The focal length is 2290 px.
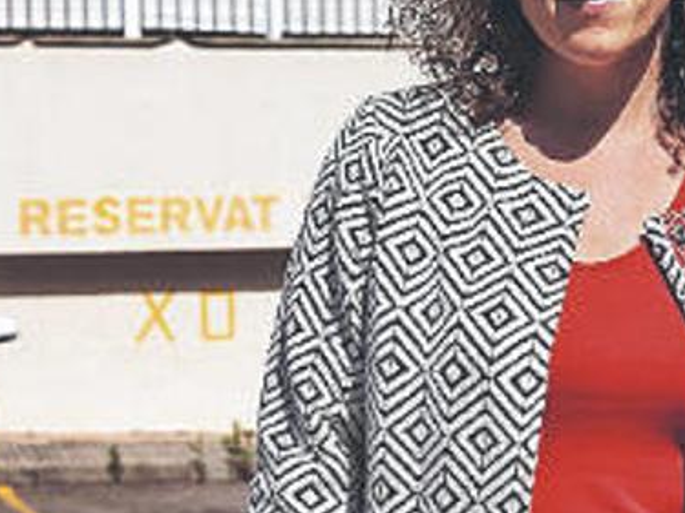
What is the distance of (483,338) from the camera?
2.26 m

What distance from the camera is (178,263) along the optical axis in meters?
16.7

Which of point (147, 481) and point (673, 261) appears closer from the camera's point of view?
point (673, 261)

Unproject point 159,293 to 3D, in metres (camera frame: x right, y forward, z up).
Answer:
(-1.31, 16.72, -0.26)

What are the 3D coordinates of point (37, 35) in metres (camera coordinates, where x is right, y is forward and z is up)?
(-2.17, 16.70, 1.58)

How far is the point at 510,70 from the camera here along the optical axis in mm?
2511

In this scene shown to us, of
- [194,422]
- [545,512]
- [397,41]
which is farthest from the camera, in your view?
[194,422]

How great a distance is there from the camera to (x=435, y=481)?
7.41 feet

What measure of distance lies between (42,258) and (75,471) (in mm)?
2722

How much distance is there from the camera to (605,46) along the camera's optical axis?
2.41m

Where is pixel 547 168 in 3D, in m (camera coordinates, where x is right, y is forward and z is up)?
(0.22, 2.42, 0.09)

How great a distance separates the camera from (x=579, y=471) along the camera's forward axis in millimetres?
2249

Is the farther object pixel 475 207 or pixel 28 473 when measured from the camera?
pixel 28 473

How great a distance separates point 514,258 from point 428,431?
19 centimetres

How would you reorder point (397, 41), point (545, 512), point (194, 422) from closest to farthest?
point (545, 512) → point (397, 41) → point (194, 422)

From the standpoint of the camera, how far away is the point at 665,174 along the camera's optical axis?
2428 mm

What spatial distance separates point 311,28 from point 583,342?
15.3 meters

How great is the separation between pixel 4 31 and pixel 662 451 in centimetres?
1514

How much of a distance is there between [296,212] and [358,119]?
45.9 ft

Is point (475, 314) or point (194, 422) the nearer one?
point (475, 314)

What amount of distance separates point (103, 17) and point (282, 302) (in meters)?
14.8

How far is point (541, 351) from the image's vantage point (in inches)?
88.2

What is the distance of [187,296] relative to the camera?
16.8 meters
